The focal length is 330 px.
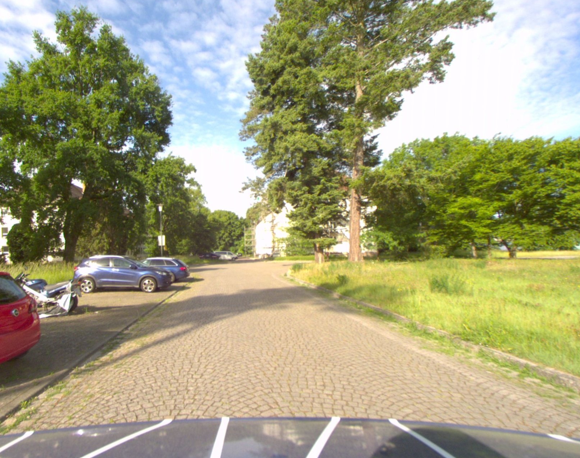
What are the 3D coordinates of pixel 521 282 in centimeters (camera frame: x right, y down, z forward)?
(815, 202, 1371)

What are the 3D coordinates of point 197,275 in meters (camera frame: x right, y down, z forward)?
(-7.22, 3.55, 24.07)

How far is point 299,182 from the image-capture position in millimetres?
27473

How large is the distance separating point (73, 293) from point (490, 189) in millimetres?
33944

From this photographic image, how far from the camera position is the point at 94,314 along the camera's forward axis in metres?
8.33

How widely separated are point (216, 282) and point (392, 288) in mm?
10306

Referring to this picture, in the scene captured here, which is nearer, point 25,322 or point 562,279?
point 25,322

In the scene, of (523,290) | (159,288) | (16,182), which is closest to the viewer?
(523,290)

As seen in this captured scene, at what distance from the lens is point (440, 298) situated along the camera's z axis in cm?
973

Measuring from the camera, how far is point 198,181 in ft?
226

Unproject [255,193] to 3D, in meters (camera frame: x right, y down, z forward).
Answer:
(-3.48, -3.15, 29.89)

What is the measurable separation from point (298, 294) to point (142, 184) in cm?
2432

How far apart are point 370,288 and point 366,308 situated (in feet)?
6.42

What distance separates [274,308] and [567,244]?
72.7m

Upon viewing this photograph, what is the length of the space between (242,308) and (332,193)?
699 inches

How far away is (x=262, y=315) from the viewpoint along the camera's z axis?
8.29m

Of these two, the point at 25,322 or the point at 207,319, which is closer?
the point at 25,322

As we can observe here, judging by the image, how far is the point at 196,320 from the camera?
7.70 m

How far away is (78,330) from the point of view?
6.62m

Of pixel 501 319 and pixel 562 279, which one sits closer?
pixel 501 319

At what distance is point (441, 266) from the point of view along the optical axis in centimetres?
2012

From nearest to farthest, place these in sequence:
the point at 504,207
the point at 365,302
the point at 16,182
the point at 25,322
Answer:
the point at 25,322, the point at 365,302, the point at 16,182, the point at 504,207

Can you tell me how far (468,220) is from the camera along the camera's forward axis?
34.9m
